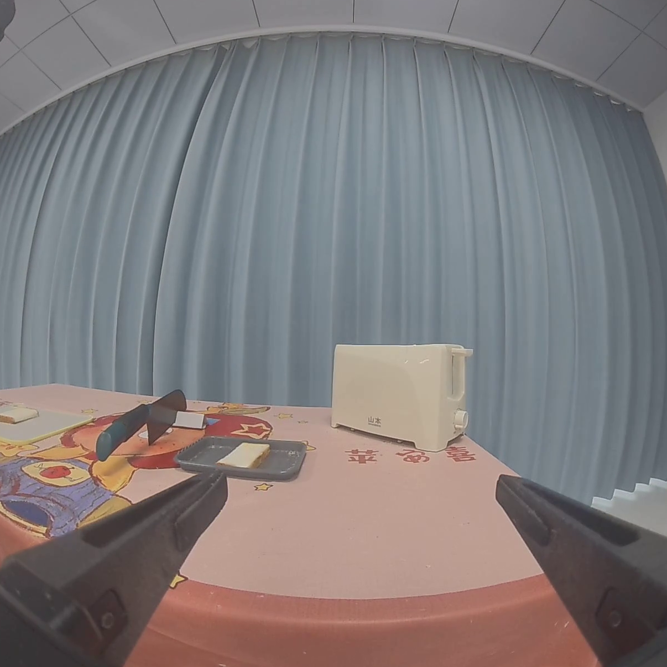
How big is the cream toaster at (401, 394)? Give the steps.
True size ≈ 23.8 cm
Opposite edges: (332, 390), (465, 399)
Size in the image = √((465 − 332)² + (399 − 390)²) = 133 px
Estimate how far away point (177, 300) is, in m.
1.189
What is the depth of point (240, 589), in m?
0.137
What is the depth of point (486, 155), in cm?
129.4
